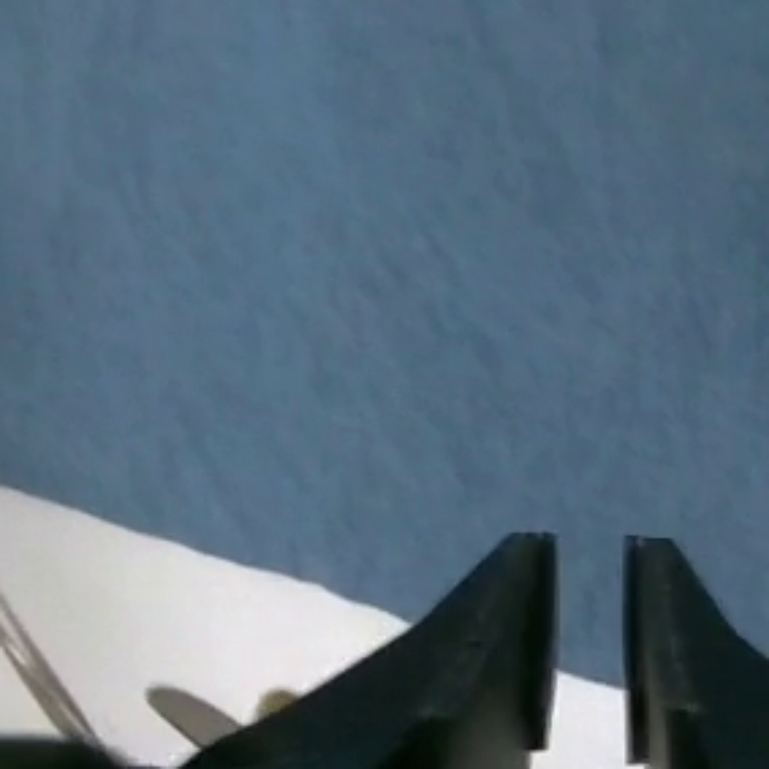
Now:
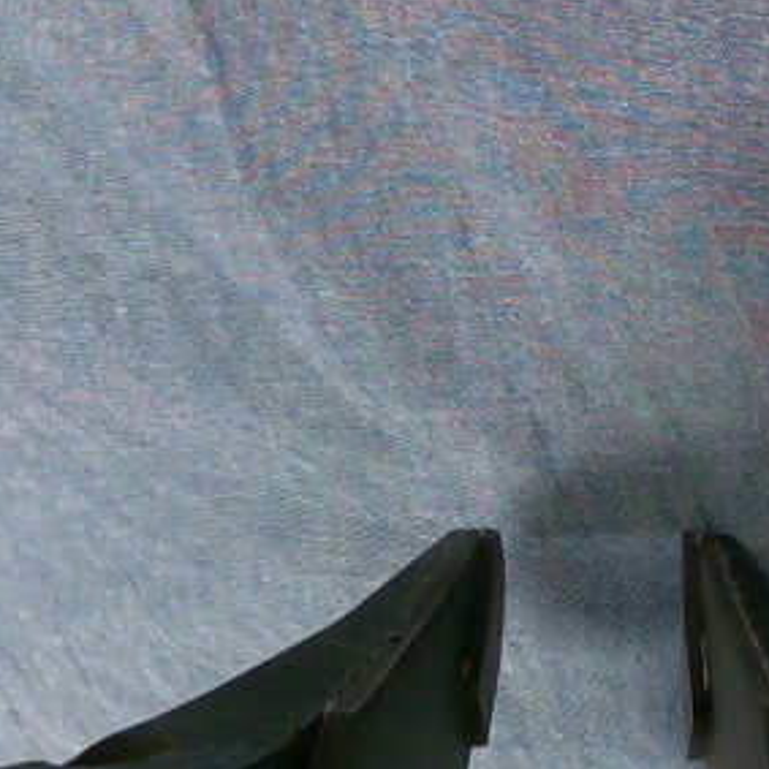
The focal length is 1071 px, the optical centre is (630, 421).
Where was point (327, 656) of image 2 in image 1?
on the gripper
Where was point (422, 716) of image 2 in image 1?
on the gripper
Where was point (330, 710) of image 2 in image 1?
on the gripper
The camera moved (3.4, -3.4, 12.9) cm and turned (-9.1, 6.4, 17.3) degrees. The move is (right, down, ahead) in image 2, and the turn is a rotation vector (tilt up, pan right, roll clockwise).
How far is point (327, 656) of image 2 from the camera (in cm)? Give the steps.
Match in image 1: it moves with the camera, so can't triangulate
Estimated depth: about 9.9 cm
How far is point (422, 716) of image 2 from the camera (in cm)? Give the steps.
Match in image 1: it moves with the camera, so can't triangulate
Estimated depth: about 10.8 cm
